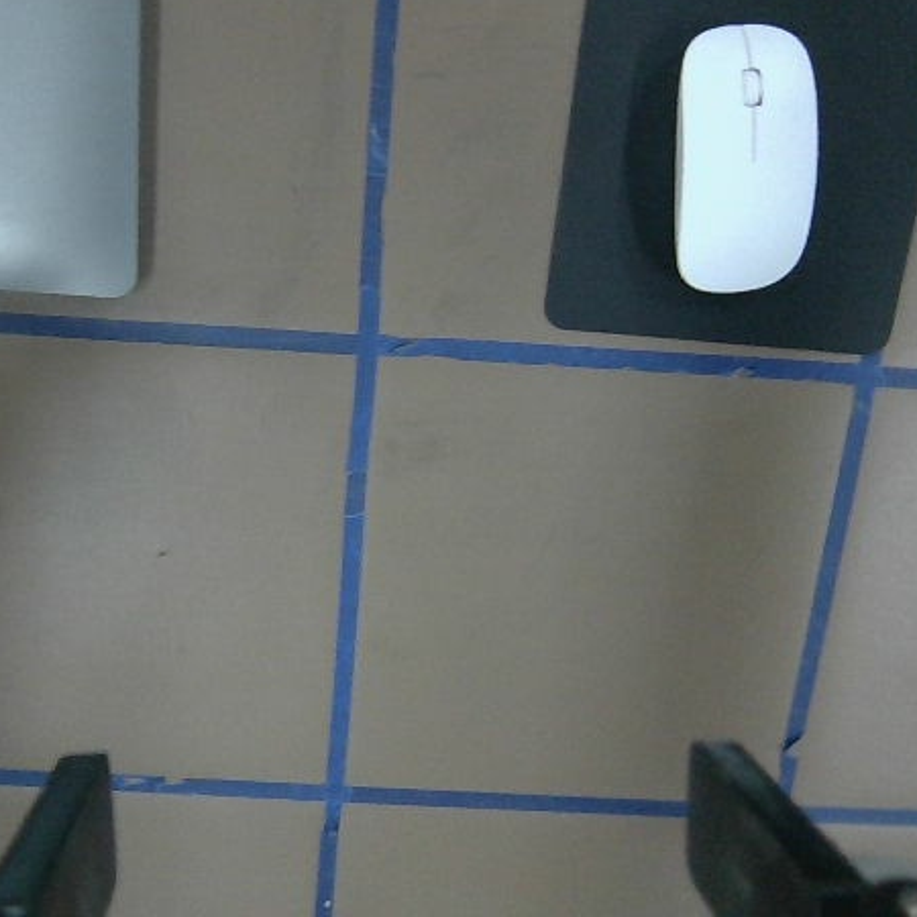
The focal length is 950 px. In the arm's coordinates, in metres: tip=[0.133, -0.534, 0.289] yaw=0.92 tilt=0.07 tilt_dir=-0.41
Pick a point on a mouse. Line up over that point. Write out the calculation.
Mouse: pixel (748, 90)
Where the gripper would land: (339, 436)
Offset right in the image ≈ 0.174 m
Offset up in the image ≈ 0.149 m
Image right, in the arm's axes = (cos(yaw), sin(yaw)) = (cos(0.92), sin(0.92)) = (0.606, 0.796)
Image up, in the arm's axes = (-sin(yaw), cos(yaw)) = (-0.796, 0.606)
Move = offset right × image right + offset up × image up = 0.174 × (0.606, 0.796) + 0.149 × (-0.796, 0.606) = (-0.013, 0.229) m
Goal = tip + move = (0.133, -0.534) + (-0.013, 0.229) = (0.120, -0.305) m
Distance to move = √((-0.013)² + 0.229²) = 0.229 m
Lined up before the move (within 0.02 m)? 0.229 ≥ 0.02, so no
